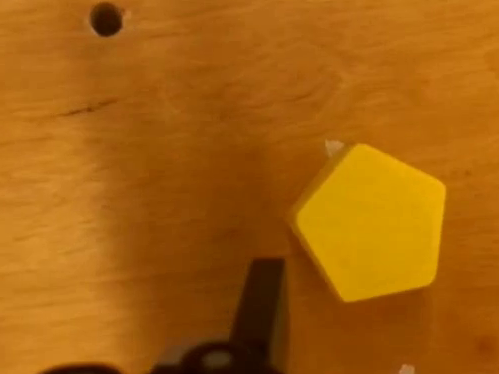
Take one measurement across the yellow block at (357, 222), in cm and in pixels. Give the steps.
Actual size ~ 4.4 cm
Endpoints: (302, 195), (437, 263)
Size in the image = sqrt((437 - 302)**2 + (263 - 195)**2) = 151 px
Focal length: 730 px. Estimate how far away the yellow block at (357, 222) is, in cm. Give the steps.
Distance = focal length * actual size / size in the image = 730 * 4.4 / 151 = 21.3 cm
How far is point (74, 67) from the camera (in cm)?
22.2
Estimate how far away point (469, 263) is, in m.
0.240
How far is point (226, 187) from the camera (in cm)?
22.9
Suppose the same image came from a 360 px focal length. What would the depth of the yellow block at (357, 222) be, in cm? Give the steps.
Distance = focal length * actual size / size in the image = 360 * 4.4 / 151 = 10.5 cm
